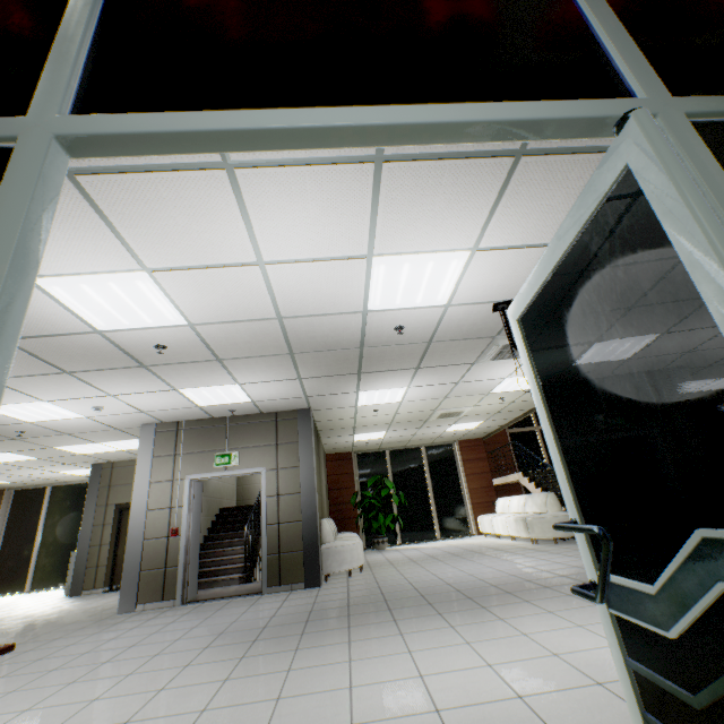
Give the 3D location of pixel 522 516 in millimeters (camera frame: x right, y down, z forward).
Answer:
(4042, 3899, 9141)

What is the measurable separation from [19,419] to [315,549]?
18.7ft

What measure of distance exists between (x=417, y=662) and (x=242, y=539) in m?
7.65

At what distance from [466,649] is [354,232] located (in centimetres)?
354

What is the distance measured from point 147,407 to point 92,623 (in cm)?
339

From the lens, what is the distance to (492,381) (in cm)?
742

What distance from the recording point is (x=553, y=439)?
1556 mm

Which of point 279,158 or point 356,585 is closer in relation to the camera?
point 279,158

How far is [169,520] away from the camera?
22.2 feet

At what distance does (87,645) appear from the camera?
14.5 feet

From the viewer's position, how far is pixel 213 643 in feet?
12.8

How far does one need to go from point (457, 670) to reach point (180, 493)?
604 centimetres

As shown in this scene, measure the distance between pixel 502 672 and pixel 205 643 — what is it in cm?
319

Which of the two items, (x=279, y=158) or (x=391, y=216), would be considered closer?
(x=279, y=158)

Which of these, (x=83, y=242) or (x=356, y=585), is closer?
(x=83, y=242)

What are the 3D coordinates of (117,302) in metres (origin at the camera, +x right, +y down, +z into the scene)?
(-2.43, -0.59, 3.60)

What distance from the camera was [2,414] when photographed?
6.10 m

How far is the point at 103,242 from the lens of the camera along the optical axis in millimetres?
2865

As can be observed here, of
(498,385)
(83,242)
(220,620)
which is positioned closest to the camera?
(83,242)

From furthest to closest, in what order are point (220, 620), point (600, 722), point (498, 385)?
point (498, 385) → point (220, 620) → point (600, 722)

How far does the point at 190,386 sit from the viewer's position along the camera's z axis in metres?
5.83

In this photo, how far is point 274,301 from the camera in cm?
391

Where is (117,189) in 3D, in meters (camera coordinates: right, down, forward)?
(-1.66, -1.17, 2.45)
